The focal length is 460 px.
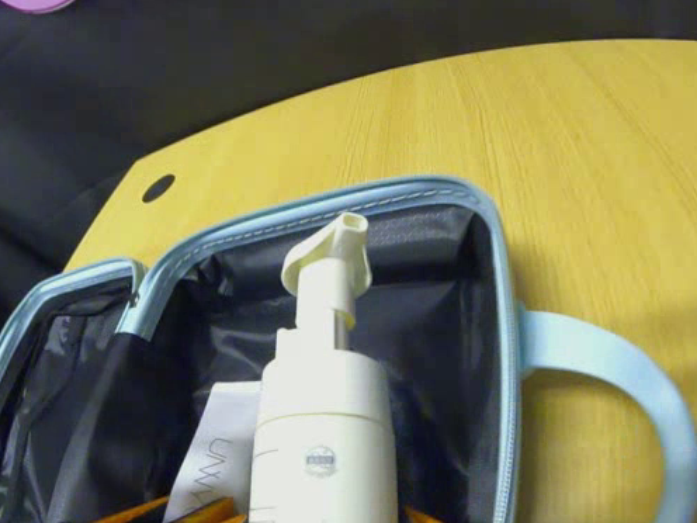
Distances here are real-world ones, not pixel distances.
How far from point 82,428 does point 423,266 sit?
229 millimetres

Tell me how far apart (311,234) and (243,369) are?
0.111m

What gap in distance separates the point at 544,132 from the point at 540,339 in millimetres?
249

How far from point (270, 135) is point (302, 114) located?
0.052 m

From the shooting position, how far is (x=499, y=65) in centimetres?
45.9

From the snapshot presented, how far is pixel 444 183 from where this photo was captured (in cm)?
22.4

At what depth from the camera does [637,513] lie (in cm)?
14.2

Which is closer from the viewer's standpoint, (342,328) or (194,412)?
(342,328)

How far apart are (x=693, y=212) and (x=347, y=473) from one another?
28.8 cm

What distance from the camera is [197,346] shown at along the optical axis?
0.976ft

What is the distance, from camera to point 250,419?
0.241 meters

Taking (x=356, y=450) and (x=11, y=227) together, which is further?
(x=11, y=227)

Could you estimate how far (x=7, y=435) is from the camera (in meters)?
0.302

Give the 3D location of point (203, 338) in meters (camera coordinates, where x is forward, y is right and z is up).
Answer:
(0.304, -0.104, -0.060)

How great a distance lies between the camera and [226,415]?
24.9 cm

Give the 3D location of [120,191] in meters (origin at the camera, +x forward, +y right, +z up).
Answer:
(0.637, -0.353, 0.138)

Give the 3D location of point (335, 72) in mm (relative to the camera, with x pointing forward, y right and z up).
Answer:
(546, -13, 287)

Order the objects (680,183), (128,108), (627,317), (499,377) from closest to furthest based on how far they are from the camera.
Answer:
1. (499,377)
2. (627,317)
3. (680,183)
4. (128,108)

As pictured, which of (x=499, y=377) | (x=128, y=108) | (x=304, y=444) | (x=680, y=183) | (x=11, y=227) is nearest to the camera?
(x=304, y=444)

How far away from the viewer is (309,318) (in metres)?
0.158

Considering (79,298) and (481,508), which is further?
(79,298)

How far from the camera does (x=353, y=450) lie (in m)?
0.117

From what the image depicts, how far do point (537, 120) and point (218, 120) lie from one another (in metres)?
0.449
